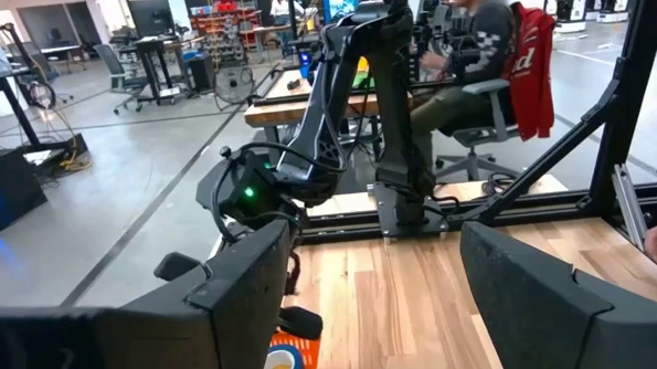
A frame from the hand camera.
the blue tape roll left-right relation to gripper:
Left
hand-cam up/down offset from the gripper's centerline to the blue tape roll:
0.284 meters down
